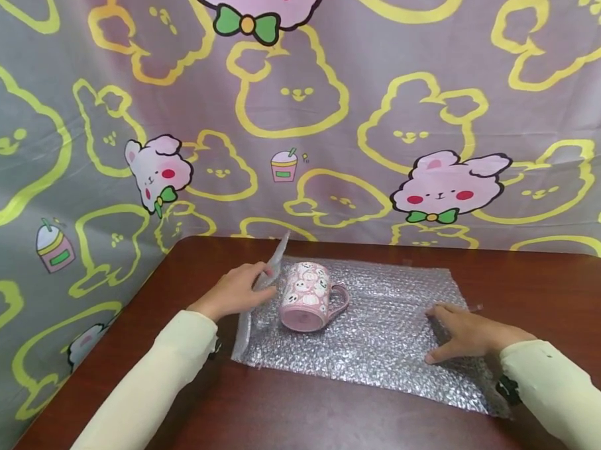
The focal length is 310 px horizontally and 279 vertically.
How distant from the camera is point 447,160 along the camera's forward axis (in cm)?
55.7

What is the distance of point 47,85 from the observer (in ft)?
1.341

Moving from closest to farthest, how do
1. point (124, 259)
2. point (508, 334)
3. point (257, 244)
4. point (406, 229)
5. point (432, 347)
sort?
1. point (508, 334)
2. point (432, 347)
3. point (124, 259)
4. point (406, 229)
5. point (257, 244)

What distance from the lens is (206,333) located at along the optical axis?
0.419 meters

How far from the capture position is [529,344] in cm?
38.3

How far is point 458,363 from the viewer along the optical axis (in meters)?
0.501

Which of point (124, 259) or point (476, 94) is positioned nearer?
point (476, 94)

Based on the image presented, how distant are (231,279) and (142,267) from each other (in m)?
0.295

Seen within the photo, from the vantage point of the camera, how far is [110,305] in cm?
58.9

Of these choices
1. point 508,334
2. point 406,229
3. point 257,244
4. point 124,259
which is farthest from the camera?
point 257,244

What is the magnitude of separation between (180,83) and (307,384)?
0.611 metres

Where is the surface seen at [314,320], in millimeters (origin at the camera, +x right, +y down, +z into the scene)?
(24, 184, 541)

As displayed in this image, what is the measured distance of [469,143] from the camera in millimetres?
531

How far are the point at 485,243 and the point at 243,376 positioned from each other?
0.586 meters

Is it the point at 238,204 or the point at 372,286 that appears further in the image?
the point at 238,204

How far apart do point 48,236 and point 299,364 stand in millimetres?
422

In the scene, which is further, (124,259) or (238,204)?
(238,204)

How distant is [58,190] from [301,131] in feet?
1.293

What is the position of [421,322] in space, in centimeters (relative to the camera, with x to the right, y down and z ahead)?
(22.0, 19.7, 57.0)

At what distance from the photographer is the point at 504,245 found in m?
0.703

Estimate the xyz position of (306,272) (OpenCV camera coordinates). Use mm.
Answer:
(12, 98, 580)

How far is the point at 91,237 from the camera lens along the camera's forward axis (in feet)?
1.636

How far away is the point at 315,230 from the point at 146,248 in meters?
0.386
